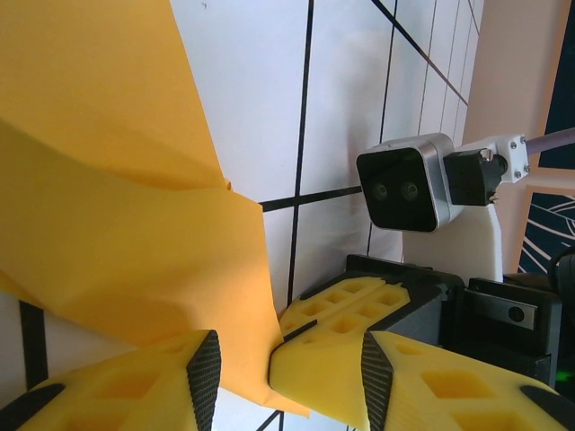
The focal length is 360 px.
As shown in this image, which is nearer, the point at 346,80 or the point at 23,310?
the point at 23,310

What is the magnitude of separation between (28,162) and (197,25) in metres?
0.05

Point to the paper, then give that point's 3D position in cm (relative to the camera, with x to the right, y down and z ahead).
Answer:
(118, 225), at (-3.8, 0.2, 8.0)

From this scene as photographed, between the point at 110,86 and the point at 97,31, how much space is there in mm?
10

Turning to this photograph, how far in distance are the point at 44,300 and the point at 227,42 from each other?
80mm

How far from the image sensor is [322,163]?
16.4cm

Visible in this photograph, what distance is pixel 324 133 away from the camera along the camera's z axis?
16.1 cm

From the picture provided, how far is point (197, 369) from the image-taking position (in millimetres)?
76

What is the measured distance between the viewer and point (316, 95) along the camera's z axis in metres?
0.15

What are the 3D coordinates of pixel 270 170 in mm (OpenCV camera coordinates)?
(-5, -17, 130)

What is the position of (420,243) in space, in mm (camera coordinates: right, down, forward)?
(73, 14, 192)

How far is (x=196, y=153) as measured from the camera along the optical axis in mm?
98

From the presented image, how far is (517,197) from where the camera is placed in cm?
59.3

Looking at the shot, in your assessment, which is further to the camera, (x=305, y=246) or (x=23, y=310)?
(x=305, y=246)

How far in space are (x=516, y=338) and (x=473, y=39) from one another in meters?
0.48

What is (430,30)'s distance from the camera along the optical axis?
289 millimetres

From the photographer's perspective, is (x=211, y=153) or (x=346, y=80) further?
(x=346, y=80)

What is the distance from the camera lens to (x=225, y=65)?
0.10 meters
